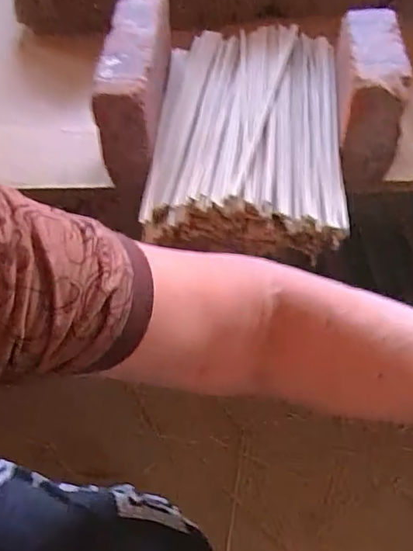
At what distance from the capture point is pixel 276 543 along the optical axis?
0.764 meters

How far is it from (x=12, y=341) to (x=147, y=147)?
297mm

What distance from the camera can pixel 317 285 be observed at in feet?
1.151

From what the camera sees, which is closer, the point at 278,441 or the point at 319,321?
the point at 319,321

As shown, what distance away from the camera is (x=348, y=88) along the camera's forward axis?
480mm

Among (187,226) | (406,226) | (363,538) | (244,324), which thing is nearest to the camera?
(244,324)

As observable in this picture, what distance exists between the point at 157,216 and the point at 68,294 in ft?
0.753

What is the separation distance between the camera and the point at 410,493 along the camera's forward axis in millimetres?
777

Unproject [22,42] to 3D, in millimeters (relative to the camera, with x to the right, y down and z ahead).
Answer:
(-259, -329, 745)

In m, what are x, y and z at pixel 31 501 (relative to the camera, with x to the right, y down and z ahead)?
(-0.122, 0.157, 0.377)

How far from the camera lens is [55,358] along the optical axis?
257mm

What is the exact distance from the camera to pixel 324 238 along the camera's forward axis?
459 mm

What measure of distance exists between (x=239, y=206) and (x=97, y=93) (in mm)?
175

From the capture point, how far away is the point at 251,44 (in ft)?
2.053

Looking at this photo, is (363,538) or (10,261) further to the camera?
(363,538)

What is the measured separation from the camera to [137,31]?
0.539 metres

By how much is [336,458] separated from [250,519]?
5.97 inches

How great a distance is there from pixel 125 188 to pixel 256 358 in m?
0.266

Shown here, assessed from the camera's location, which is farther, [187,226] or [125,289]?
[187,226]

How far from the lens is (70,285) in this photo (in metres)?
0.251

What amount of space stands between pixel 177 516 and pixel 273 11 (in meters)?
0.727

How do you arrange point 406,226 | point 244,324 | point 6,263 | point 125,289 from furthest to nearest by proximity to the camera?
point 406,226
point 244,324
point 125,289
point 6,263

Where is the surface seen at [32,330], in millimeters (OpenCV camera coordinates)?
(-79, 25, 244)
